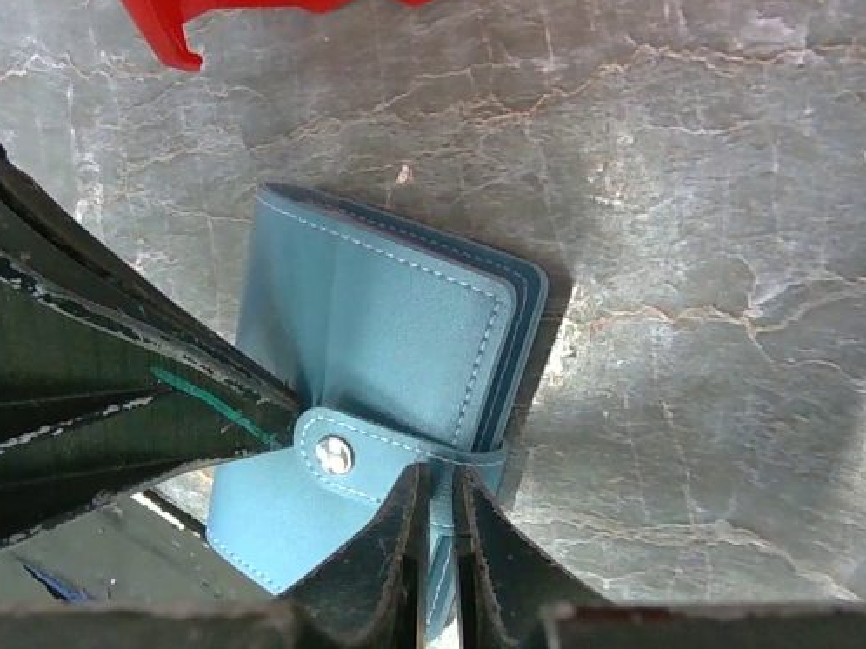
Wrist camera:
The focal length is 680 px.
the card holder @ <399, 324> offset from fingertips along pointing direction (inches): 1
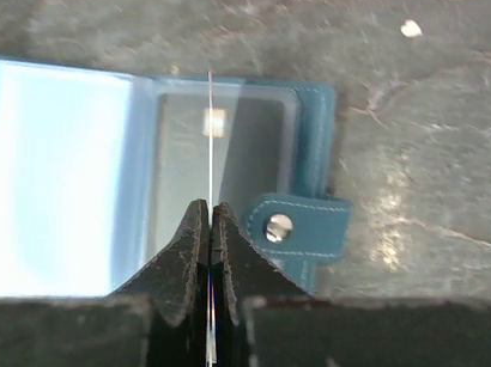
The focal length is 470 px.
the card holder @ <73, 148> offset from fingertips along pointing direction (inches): 2
